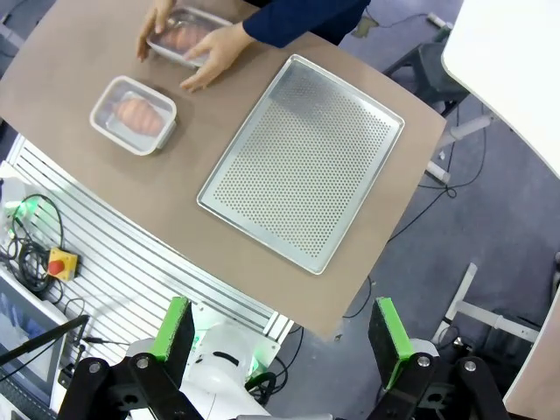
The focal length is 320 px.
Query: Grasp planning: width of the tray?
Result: 12.2 inches or so.
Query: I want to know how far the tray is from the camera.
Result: The camera is 26.4 inches from the tray.
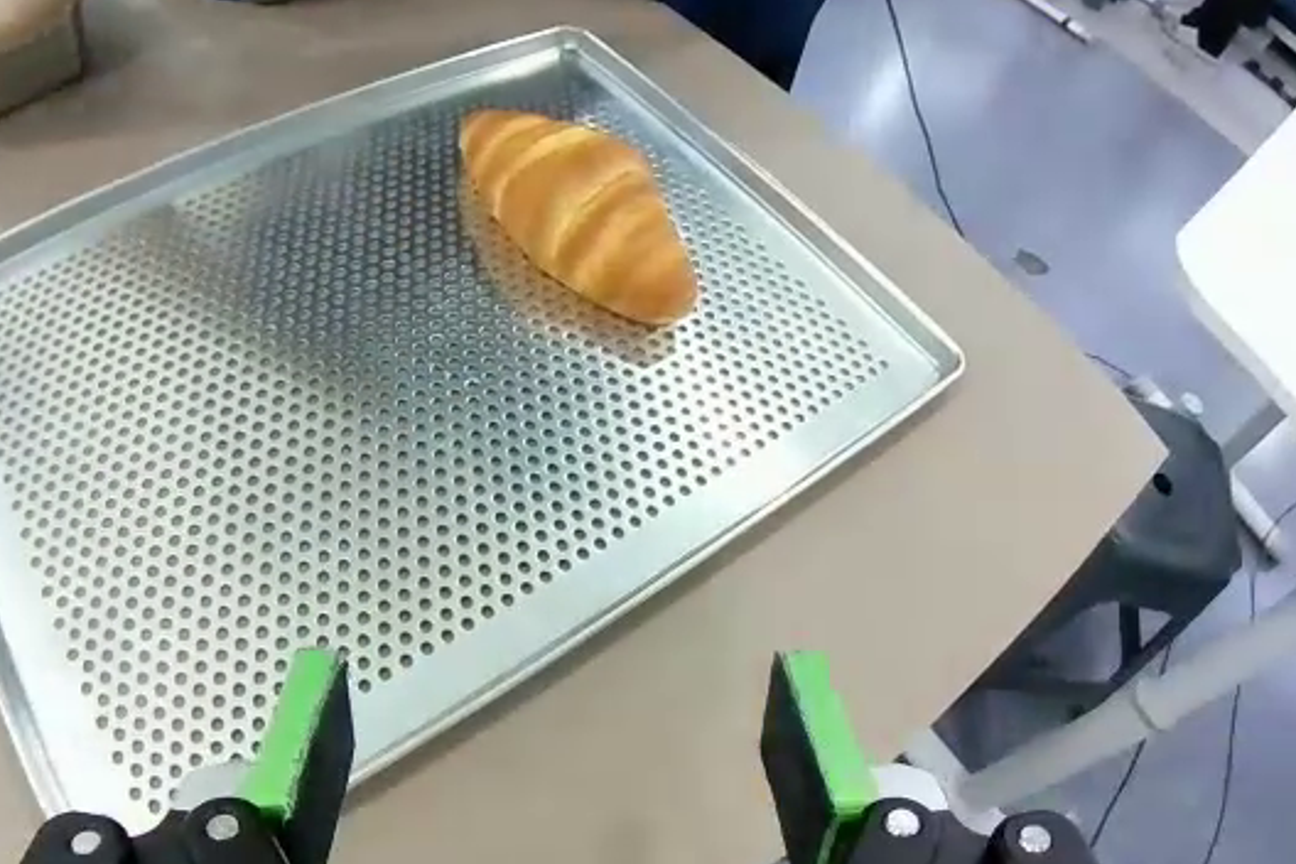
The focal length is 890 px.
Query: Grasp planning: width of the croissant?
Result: 2.7 inches or so.
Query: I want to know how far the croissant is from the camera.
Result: The camera is 14.1 inches from the croissant.
